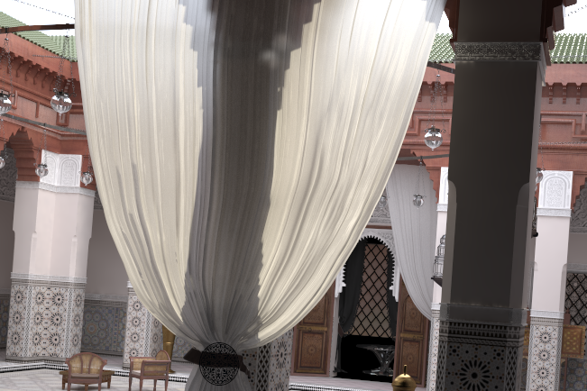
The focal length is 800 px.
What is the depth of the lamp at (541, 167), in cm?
413.9
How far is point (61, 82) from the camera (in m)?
3.150
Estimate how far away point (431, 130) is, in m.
3.337
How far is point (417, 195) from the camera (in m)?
5.507
